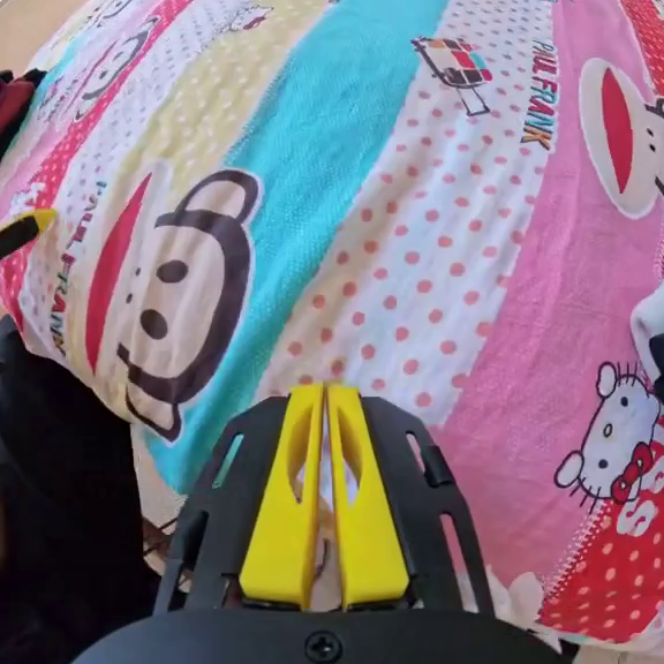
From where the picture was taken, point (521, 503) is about 6.5 inches away.
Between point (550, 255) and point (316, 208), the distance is 6.6 inches.
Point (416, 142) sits 9.2 inches from the camera.
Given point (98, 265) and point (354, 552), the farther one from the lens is point (98, 265).
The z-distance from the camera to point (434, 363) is 7.8 inches.
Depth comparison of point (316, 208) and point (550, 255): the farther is point (316, 208).
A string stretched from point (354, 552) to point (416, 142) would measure 10.7 inches.
